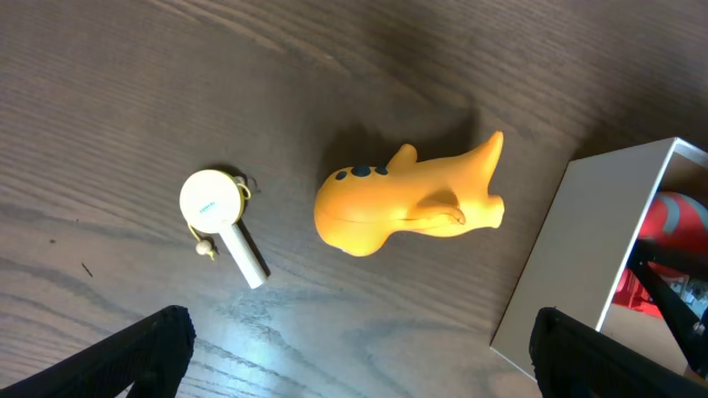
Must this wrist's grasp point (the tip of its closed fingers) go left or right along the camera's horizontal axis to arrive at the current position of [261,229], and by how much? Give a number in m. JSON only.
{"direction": "left", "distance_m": 0.078}

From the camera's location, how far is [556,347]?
8.3 cm

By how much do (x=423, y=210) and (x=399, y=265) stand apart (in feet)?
0.278

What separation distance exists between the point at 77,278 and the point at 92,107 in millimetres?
137

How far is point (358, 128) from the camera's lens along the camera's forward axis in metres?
0.312

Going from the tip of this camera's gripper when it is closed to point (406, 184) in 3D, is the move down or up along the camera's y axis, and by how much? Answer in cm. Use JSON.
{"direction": "up", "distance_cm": 4.4}

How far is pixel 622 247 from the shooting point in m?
0.231

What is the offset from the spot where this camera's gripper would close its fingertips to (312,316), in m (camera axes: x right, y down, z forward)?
(-0.036, 0.064, 0.204)

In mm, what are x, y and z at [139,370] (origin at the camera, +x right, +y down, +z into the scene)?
(-46, 36, 75)

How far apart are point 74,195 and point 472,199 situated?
0.310 metres

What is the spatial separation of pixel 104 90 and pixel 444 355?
361 mm

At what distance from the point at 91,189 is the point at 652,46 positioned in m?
0.526

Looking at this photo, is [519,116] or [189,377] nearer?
[189,377]

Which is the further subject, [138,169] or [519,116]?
[519,116]

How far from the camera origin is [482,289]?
31.7 cm

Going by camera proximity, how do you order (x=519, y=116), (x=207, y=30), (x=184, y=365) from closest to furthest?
1. (x=184, y=365)
2. (x=207, y=30)
3. (x=519, y=116)

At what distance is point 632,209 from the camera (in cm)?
23.7

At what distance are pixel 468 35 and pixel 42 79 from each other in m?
0.362

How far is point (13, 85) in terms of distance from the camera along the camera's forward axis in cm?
28.4

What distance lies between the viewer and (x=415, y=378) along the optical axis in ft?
1.004

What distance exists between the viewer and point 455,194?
25.2cm

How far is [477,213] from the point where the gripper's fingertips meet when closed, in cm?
18.4

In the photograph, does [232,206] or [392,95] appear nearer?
[232,206]

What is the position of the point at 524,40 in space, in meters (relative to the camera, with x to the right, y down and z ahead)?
(0.157, -0.149, 0.334)

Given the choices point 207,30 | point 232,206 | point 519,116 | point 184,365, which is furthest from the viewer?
point 519,116

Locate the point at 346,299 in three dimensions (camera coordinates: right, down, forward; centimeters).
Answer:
(-0.9, 8.4, 30.3)

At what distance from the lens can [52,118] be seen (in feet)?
0.938
